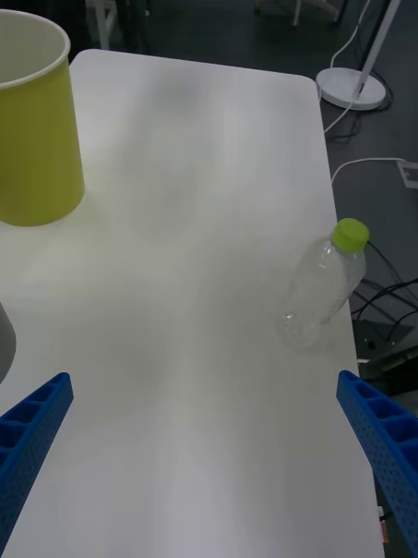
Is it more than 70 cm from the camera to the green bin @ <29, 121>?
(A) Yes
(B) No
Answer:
(B)
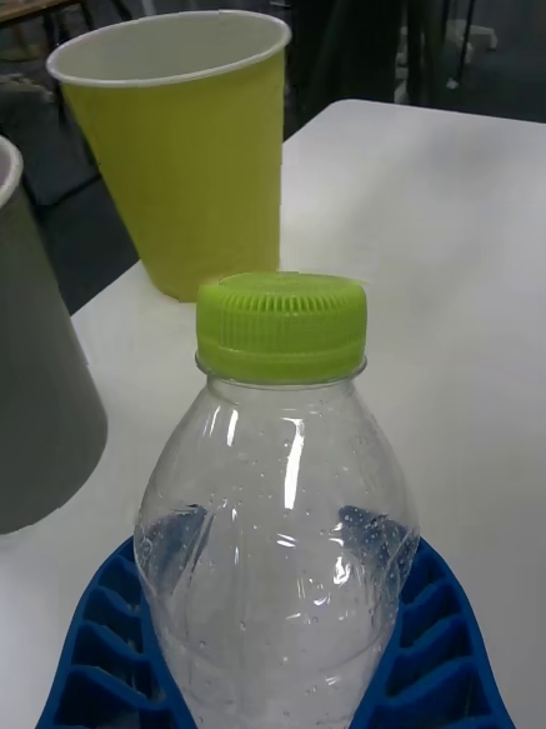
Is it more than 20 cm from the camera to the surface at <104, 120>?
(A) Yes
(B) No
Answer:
(A)
